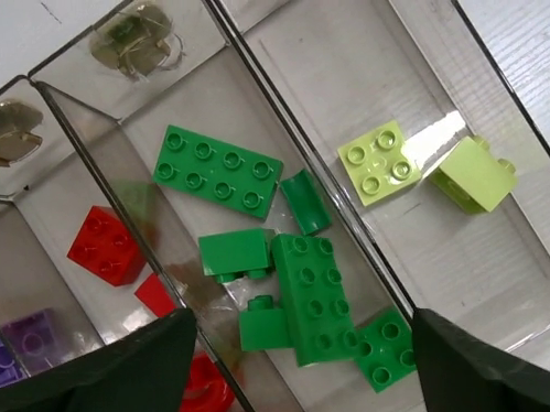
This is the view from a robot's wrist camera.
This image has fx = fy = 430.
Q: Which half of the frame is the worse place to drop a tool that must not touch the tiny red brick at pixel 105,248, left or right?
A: left
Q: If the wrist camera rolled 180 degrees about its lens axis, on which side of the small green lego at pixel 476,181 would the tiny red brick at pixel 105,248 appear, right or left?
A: right
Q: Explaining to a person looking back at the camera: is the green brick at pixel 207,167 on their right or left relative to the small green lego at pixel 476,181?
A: right
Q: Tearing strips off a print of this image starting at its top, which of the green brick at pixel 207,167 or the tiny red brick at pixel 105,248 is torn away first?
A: the green brick
